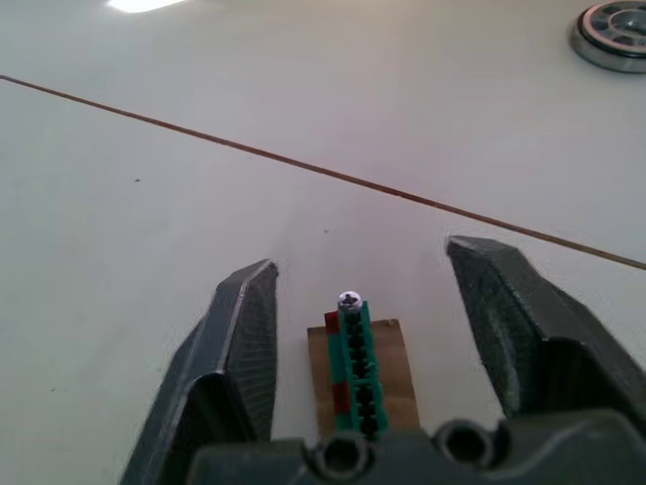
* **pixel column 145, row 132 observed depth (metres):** 0.178
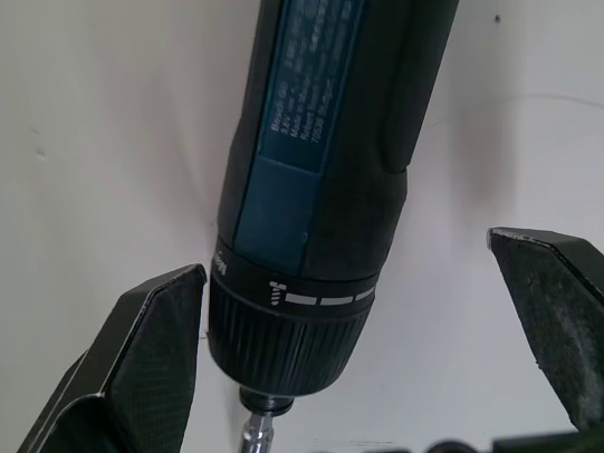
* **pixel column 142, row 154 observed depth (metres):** 0.118
